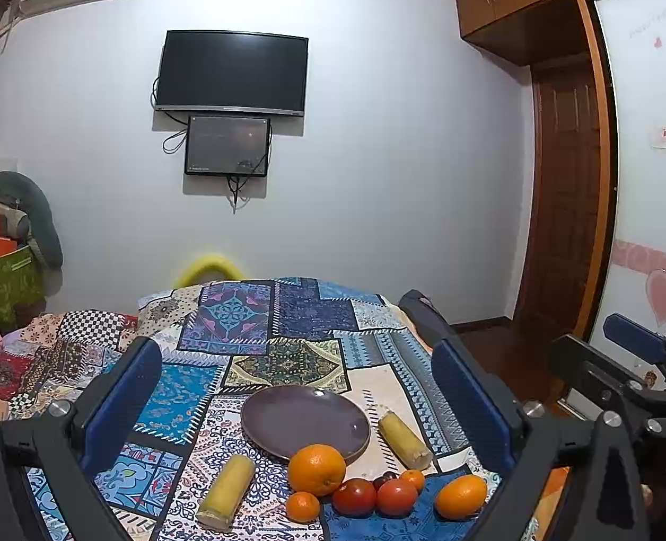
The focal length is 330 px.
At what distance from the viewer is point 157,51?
1184mm

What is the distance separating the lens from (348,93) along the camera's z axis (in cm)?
154.7

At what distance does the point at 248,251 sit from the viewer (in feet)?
5.280

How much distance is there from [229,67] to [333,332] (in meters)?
1.306

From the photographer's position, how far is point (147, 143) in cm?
130.9

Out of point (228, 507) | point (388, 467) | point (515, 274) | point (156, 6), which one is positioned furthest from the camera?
point (515, 274)

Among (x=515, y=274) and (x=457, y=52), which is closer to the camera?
(x=457, y=52)

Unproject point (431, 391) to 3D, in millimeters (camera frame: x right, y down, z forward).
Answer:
(177, 215, 531)

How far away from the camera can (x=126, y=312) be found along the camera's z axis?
1.475 meters

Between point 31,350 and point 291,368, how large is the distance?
863mm

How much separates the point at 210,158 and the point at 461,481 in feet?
4.876

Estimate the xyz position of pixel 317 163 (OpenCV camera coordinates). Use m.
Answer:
(-0.071, -0.541, 1.599)

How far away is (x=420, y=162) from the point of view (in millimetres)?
1774

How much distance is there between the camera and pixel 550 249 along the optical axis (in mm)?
1911

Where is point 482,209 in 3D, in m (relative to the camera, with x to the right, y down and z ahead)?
(1.014, -0.392, 2.002)

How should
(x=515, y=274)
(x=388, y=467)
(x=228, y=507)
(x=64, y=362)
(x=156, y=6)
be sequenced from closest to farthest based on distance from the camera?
(x=228, y=507), (x=388, y=467), (x=64, y=362), (x=156, y=6), (x=515, y=274)

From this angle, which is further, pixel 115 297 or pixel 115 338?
pixel 115 297

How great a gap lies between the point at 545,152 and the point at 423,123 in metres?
1.019

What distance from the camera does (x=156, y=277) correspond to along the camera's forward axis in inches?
58.59

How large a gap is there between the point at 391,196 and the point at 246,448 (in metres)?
1.590

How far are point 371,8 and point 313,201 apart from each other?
123.0cm

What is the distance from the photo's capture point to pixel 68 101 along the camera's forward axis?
108.9 cm

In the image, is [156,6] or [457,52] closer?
[156,6]
